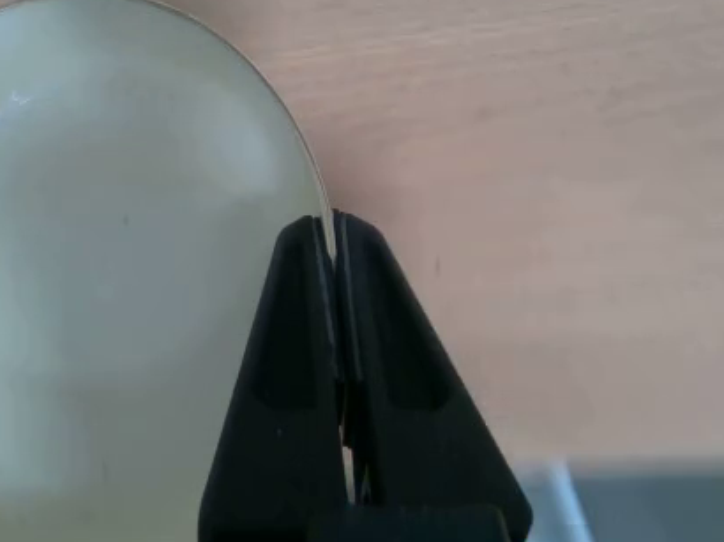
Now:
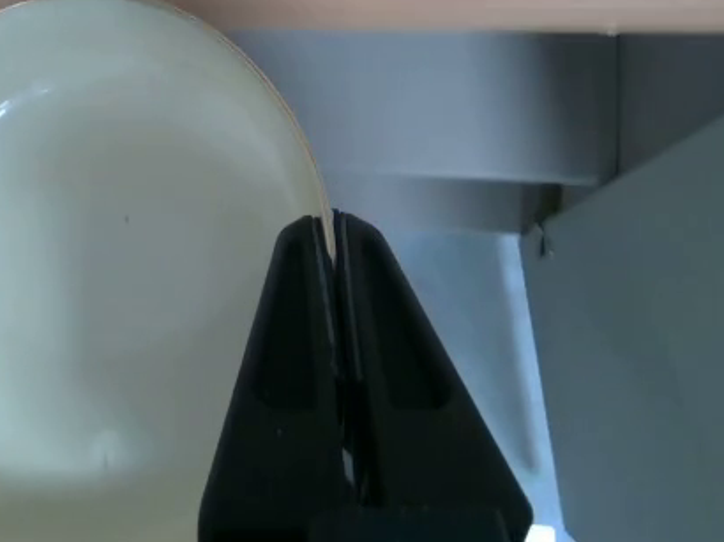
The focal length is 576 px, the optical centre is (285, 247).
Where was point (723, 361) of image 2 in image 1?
out of view
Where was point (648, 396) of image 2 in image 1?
out of view
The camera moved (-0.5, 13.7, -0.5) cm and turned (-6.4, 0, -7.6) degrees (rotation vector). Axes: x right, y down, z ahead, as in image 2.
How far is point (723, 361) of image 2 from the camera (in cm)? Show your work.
Match in image 1: out of view, so can't triangulate
Depth by eye ≈ 36.4 cm
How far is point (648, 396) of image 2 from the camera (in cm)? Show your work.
Match in image 1: out of view, so can't triangulate
Depth by eye ≈ 47.0 cm
